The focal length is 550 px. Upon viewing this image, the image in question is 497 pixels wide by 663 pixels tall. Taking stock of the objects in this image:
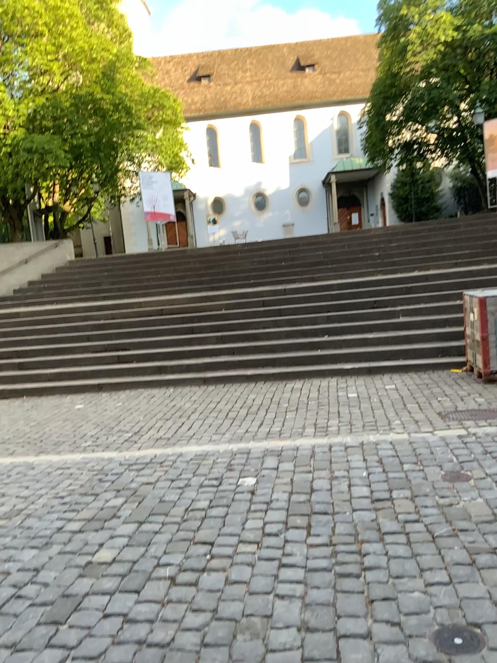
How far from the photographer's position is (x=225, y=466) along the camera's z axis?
438 cm

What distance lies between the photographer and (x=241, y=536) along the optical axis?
3.02 metres

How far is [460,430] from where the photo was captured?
4660 millimetres

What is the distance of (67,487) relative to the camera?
420 cm

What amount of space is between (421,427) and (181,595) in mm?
3025

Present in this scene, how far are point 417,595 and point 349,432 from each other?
2.66 metres

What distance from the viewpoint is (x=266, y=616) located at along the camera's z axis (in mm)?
2215

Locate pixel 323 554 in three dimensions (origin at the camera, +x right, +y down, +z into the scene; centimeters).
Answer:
(38, 114, 273)

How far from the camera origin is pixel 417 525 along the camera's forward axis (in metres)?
2.97

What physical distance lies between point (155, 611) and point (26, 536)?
52.9 inches

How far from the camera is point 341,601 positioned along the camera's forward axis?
229cm

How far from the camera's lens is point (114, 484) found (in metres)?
4.17

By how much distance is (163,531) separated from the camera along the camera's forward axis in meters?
3.19

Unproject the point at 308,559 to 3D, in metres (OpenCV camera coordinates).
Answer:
(0.30, 1.15, 2.69)

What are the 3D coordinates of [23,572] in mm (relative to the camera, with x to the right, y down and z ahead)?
(-1151, 1274, 2826)
